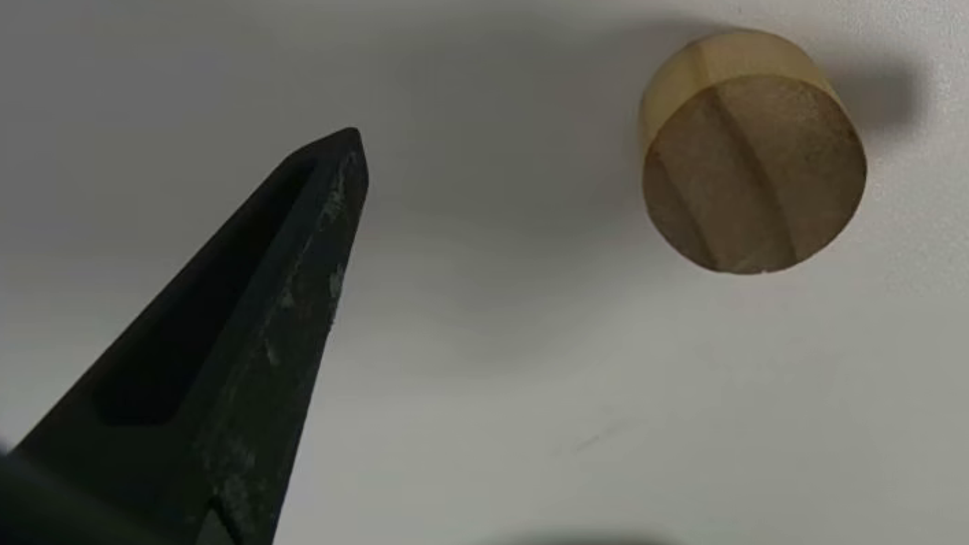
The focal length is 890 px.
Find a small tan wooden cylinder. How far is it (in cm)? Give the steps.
Pixel: (751, 147)
Endpoints: (747, 32), (759, 271)
Size in pixels = sqrt((759 - 747)**2 + (271 - 32)**2) = 239 px
Physical size ~ 3.6 cm
Distance from the camera = focal length * physical size / size in pixels = 890 * 3.6 / 239 = 13.4 cm
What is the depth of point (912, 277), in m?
0.159
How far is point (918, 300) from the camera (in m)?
0.161
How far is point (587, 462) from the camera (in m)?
0.177
